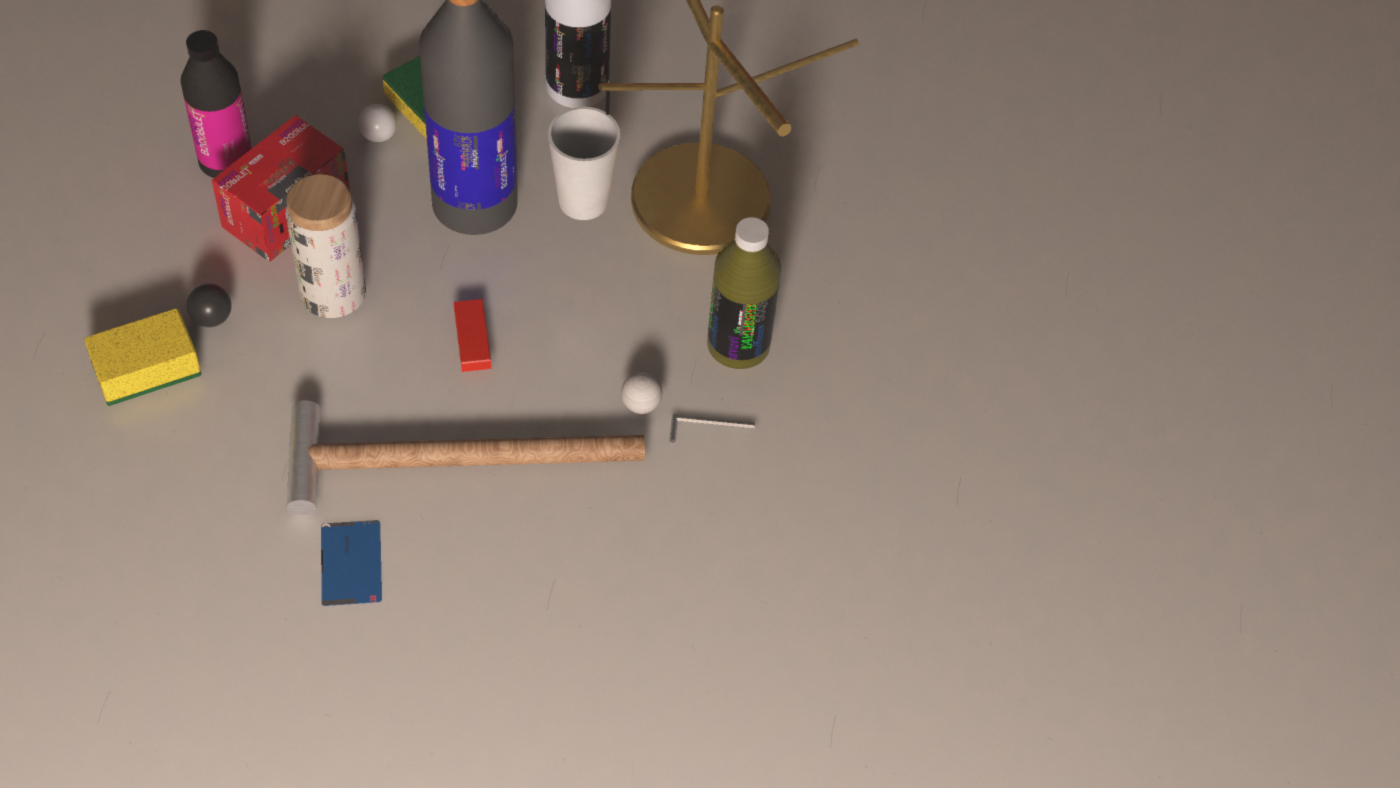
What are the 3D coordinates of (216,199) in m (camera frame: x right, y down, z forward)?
(-0.481, -0.193, 2.053)

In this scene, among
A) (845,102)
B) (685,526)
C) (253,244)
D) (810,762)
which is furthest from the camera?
(845,102)

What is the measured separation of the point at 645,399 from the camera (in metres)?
1.961

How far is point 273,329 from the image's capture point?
202.3 centimetres

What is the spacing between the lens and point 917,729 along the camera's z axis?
181.8cm

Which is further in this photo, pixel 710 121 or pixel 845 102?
pixel 845 102

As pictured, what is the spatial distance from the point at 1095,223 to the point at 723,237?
1.292ft

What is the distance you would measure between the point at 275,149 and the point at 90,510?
408mm

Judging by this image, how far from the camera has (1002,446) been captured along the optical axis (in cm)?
199.2

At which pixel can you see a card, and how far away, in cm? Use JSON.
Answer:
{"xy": [351, 563], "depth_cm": 187.9}

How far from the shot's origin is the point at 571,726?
5.909 ft

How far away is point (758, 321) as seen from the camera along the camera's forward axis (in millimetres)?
1966

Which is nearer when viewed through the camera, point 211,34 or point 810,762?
point 810,762

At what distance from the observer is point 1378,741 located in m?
1.836

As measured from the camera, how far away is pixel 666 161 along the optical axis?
2.154 meters

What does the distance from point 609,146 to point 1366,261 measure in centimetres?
80.4

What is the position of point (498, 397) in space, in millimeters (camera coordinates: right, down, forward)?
(-194, 3, 1992)

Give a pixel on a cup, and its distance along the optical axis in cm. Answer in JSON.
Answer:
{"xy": [583, 159], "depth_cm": 193.0}

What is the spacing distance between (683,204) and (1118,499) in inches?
21.00
